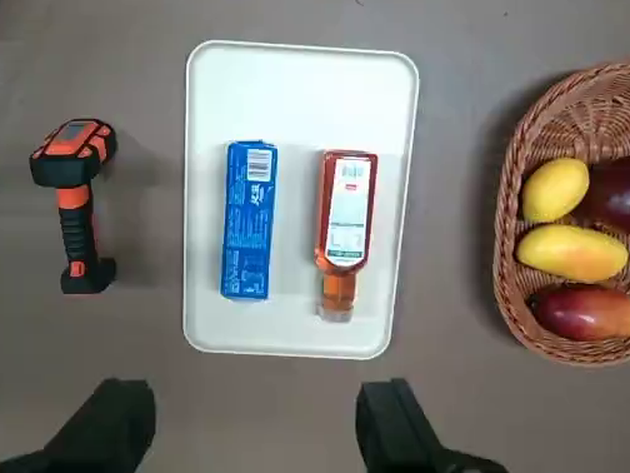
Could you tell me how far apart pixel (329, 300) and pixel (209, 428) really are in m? about 0.256 metres
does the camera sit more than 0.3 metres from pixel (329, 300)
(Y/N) Y
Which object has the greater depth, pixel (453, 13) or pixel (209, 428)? pixel (209, 428)
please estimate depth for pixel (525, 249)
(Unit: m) about 0.575 metres
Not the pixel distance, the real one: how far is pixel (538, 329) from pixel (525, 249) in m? about 0.102 metres
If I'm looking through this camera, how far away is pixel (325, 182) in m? about 0.537 metres
